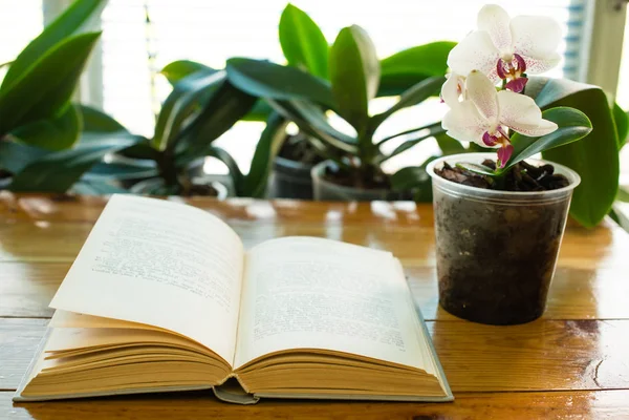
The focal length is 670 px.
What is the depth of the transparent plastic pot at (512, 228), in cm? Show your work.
Edge pixels: (492, 153), (493, 325)
Physical size: about 18.9 cm
Size in pixels = sqrt((493 - 492)^2 + (325 - 153)^2) = 172 px
Depth = focal length * physical size / size in pixels = 670 * 18.9 / 172 = 73.6 cm
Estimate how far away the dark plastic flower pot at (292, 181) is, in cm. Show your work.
Edge pixels: (268, 181), (312, 181)
Physical size: about 9.8 cm
Size in pixels = 312 - 268 = 44 px
Depth = focal length * physical size / size in pixels = 670 * 9.8 / 44 = 149.2 cm
